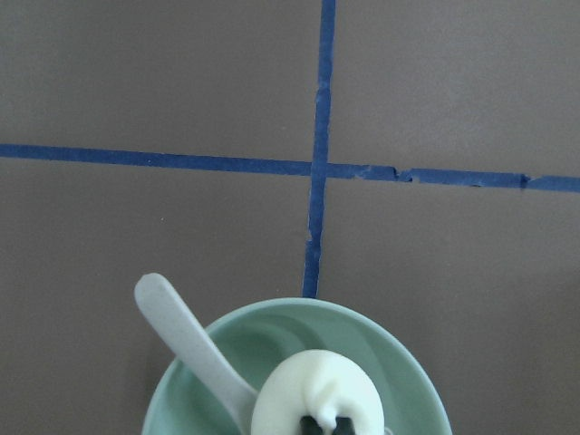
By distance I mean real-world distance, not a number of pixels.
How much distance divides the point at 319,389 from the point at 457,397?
0.10 meters

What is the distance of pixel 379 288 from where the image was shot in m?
0.25

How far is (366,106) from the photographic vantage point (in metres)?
0.28

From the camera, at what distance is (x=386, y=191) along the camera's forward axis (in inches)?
10.39

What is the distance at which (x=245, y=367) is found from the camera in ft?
0.75

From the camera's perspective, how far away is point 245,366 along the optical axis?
22.8 cm

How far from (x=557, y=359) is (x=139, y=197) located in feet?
0.88

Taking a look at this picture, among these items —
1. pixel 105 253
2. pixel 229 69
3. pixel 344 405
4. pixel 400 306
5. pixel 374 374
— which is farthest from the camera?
pixel 229 69

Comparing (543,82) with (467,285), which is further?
(543,82)

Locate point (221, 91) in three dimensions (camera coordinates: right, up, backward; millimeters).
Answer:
(-48, 86, -290)

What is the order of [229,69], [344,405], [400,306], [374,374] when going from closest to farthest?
[344,405]
[374,374]
[400,306]
[229,69]

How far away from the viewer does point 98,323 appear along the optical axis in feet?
0.85

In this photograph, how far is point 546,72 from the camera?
0.28m

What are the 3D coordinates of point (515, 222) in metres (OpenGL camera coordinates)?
(0.136, -0.004, -0.254)

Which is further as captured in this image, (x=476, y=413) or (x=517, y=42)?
(x=517, y=42)

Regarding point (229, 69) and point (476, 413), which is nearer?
point (476, 413)

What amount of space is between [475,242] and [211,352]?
16.5 cm

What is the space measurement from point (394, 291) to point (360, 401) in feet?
0.28

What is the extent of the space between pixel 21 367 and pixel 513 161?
33.0cm

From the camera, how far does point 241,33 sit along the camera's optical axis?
0.986 feet

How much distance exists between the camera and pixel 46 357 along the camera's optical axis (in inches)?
10.07

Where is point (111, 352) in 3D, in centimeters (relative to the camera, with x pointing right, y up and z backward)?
(-10.8, -8.3, -25.3)

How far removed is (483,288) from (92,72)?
301mm
